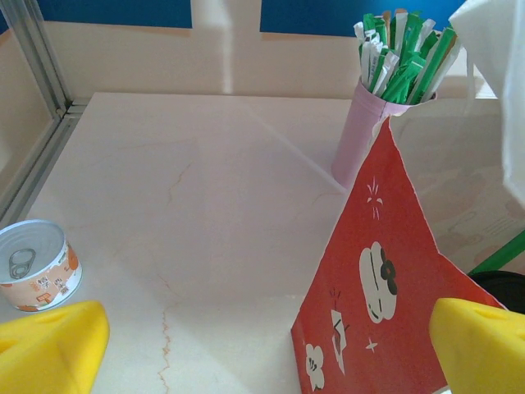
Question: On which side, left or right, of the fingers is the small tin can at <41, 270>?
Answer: It's left for the small tin can at <41, 270>.

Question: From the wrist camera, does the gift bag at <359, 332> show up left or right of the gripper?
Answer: I'd say right.

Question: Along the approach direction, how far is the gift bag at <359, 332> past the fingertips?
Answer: About 0.060 metres along the axis.

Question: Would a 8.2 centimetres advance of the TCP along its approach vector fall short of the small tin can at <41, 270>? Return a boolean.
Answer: True

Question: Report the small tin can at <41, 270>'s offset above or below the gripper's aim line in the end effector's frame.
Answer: You'd move 0.121 metres down.

